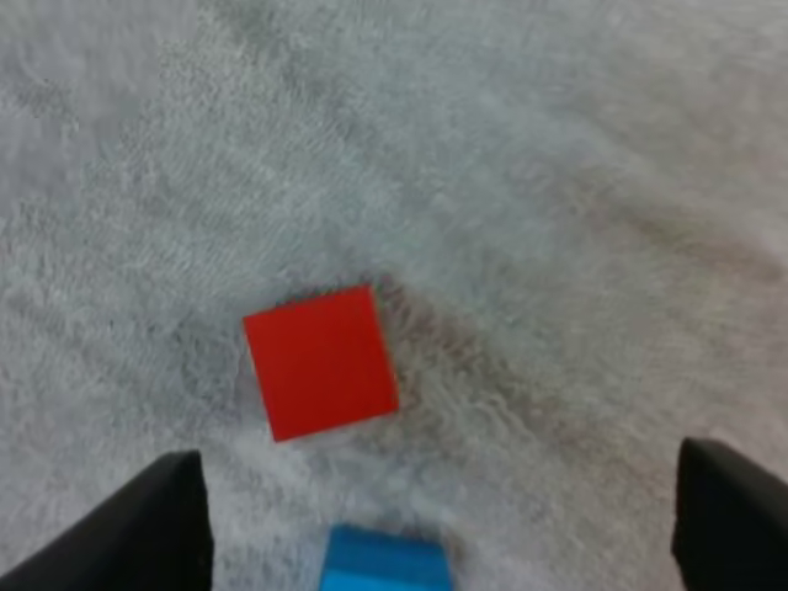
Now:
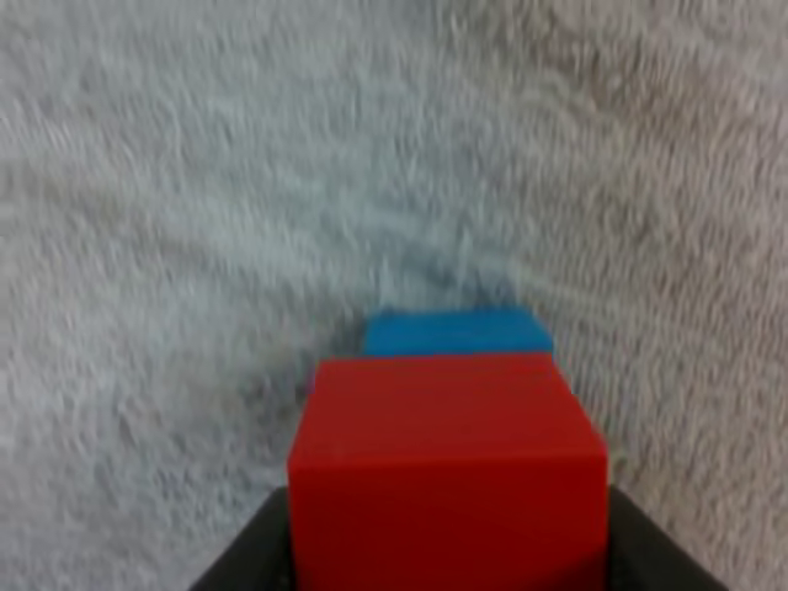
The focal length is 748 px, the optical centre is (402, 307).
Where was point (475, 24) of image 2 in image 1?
[454, 351]
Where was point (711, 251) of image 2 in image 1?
[581, 539]
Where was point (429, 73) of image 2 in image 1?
[417, 374]
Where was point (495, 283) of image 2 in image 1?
[428, 525]
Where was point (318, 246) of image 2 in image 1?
[312, 469]
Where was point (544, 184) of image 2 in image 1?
[477, 464]
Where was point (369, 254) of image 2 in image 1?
[347, 483]
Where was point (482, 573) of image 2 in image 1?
out of view
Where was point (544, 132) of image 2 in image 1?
[484, 430]
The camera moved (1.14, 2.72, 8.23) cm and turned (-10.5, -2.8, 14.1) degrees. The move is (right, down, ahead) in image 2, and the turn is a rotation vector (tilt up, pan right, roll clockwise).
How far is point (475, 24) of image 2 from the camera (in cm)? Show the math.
In image 1: (454, 351)
Lens distortion: small
Without the rotation = (454, 351) rotated by (10.5, 2.8, -14.1) degrees = (483, 196)
Parallax in y = 196 - 24 = 172 px
Pixels from centre = 196 - 307 = -111 px
Depth = (focal length * move down - pixels from centre * move ahead) / parallax = (748 * 2.72 - (-111) * 8.23) / 172 = (2034.56 - (-913.53)) / 172 = 2948.09 / 172 = 17.1 cm
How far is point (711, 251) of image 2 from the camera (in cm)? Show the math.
In image 1: (581, 539)
Lens distortion: small
Without the rotation = (581, 539) rotated by (10.5, 2.8, -14.1) degrees = (647, 346)
Parallax in y = 346 - 251 = 95 px
Pixels from centre = 346 - 307 = 39 px
Depth = (focal length * move down - pixels from centre * move ahead) / parallax = (748 * 2.72 - 39 * 8.23) / 95 = (2034.56 - 320.97) / 95 = 1713.59 / 95 = 18.0 cm
